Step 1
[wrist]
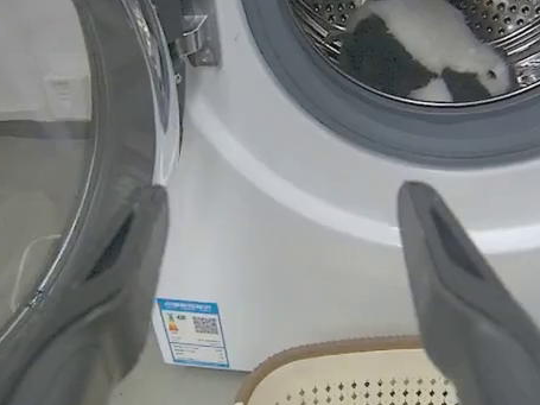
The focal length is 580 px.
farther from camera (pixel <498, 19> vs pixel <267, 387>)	pixel <498, 19>
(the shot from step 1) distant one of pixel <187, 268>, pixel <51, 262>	pixel <187, 268>
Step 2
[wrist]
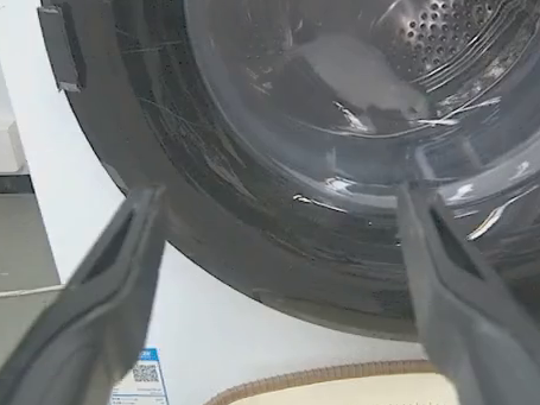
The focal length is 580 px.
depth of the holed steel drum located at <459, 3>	44 cm
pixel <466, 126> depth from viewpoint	48 cm
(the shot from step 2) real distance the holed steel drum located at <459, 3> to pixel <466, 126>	10 cm
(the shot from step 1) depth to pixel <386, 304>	58 cm
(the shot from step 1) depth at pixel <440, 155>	49 cm
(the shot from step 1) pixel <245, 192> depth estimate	53 cm
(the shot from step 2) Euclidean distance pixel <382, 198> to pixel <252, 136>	12 cm
